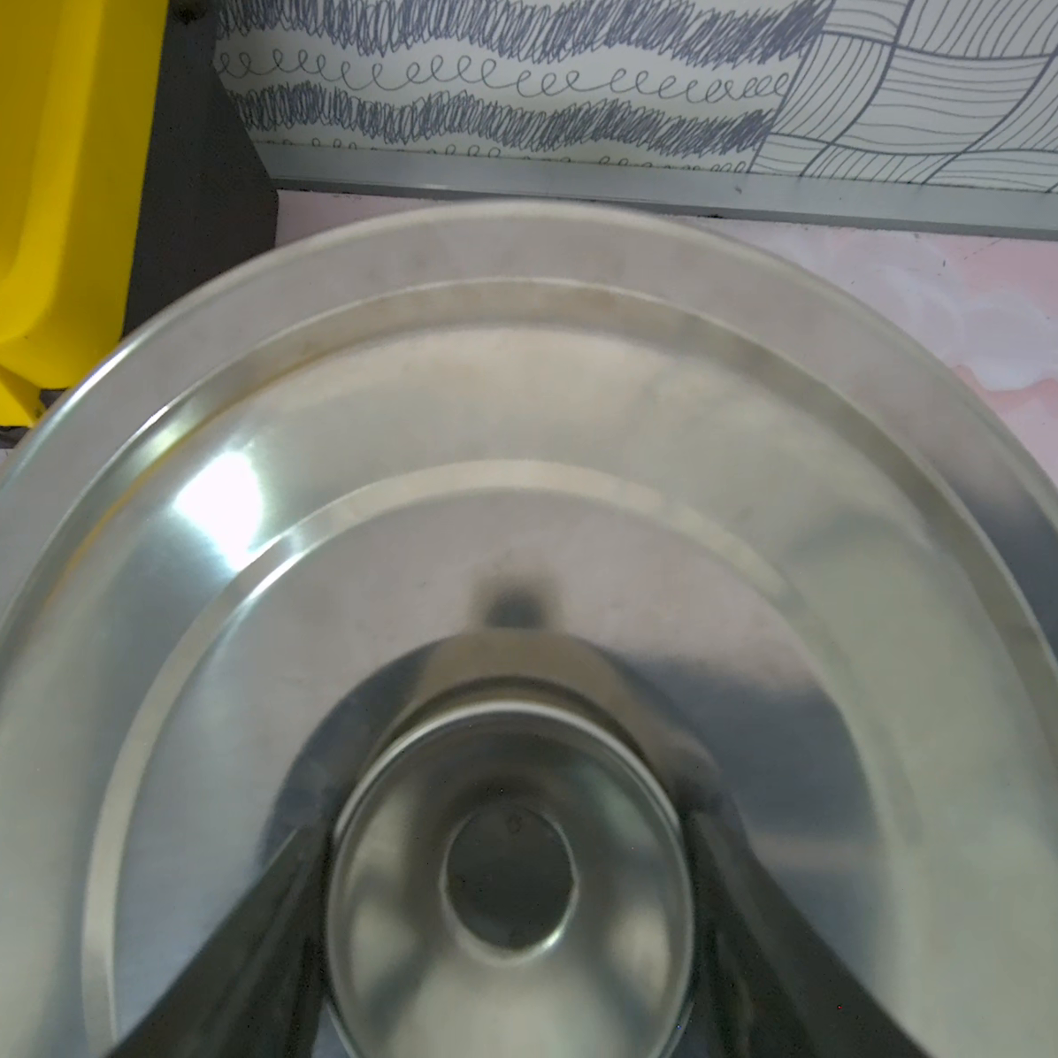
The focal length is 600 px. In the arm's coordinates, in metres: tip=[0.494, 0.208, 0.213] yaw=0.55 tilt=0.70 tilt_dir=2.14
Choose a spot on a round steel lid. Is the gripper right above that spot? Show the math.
Round steel lid: pixel (255, 555)
Where the gripper would land: (508, 830)
Error right in the picture ≈ -0.053 m
Error up in the picture ≈ 0.048 m
Picture right, in the arm's axes = (cos(yaw), sin(yaw)) = (cos(0.55), sin(0.55)) = (0.853, 0.523)
Picture up, in the arm's axes = (-sin(yaw), cos(yaw)) = (-0.523, 0.853)
Move = error right × picture right + error up × picture up = -0.053 × (0.853, 0.523) + 0.048 × (-0.523, 0.853) = (-0.070, 0.013) m
New position = tip + move = (0.494, 0.208) + (-0.070, 0.013) = (0.424, 0.221) m
Distance to move = √((-0.070)² + 0.013²) = 0.071 m
Lined up (within 0.02 m)? 0.071 ≥ 0.02, so no
